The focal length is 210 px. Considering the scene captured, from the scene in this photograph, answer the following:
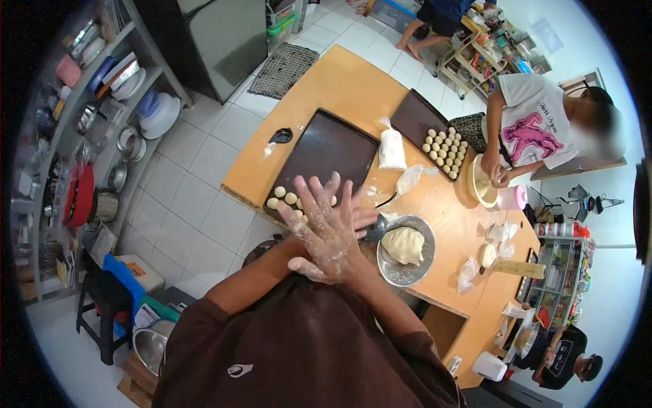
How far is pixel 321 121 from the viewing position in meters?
0.628

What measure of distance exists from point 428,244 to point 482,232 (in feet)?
1.400

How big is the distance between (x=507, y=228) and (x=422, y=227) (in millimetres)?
534

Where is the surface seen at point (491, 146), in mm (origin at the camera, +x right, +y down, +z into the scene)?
(657, -266, 634)

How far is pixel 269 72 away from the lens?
131.3 centimetres

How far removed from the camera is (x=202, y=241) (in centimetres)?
116.4

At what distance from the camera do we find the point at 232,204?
47.02 inches

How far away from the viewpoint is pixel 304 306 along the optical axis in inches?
12.35

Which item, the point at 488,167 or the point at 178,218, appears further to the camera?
the point at 178,218

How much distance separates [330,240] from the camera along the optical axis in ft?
0.941

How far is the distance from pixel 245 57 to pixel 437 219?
1.722 meters

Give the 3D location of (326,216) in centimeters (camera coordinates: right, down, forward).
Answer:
(-0.6, 0.6, 28.8)

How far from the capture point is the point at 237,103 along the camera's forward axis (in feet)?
4.089

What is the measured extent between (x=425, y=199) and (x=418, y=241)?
18.2cm

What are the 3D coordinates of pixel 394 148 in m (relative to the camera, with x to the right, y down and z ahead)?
(0.212, -0.210, 0.652)

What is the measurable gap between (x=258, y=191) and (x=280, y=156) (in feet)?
0.410

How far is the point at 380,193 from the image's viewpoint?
67.7 cm

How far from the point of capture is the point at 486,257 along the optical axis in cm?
75.9

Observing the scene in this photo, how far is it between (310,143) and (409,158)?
36.8cm
